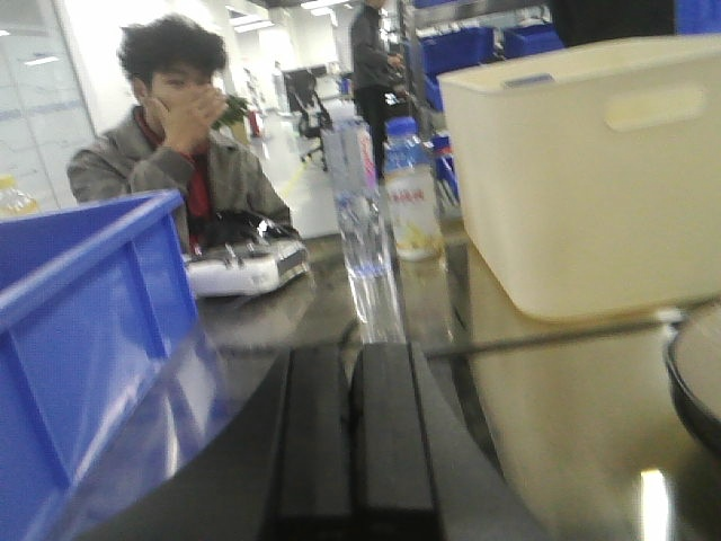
> Please tell me the depth of the spot at pixel (x=658, y=187) as seen from the camera.
467 millimeters
> What is the true 3D distance from the spot at pixel (x=658, y=187) to the spot at pixel (x=700, y=124)?
57 millimeters
> camera distance: the spot at pixel (x=319, y=395) less than the spot at pixel (x=700, y=124)? Answer yes or no.
yes
> Need the farther of the spot at pixel (x=39, y=222) and the spot at pixel (x=530, y=152) from the camera.
the spot at pixel (x=39, y=222)
